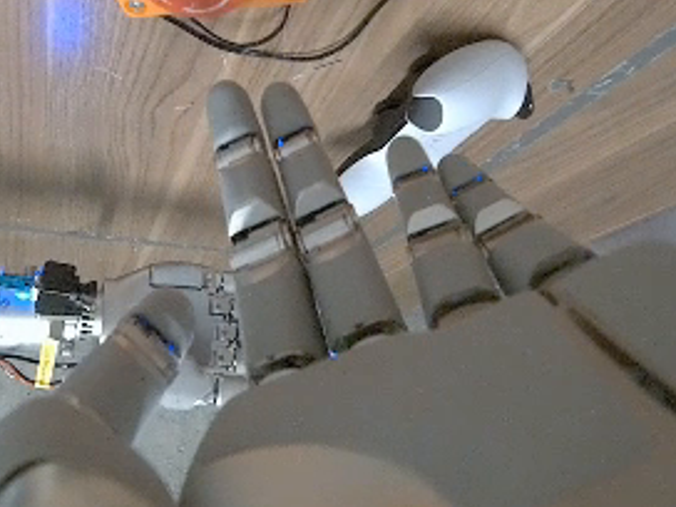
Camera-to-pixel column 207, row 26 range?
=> 12.6 inches
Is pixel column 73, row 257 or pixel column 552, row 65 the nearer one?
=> pixel column 552, row 65
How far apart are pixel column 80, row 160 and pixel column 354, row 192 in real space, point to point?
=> 9.8 inches
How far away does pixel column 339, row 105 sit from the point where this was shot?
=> 16.0 inches
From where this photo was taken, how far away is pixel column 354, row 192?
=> 15.9 inches
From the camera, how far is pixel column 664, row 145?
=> 19.2 inches
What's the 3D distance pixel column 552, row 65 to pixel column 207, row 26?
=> 9.1 inches
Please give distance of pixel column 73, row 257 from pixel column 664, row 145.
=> 26.1 inches
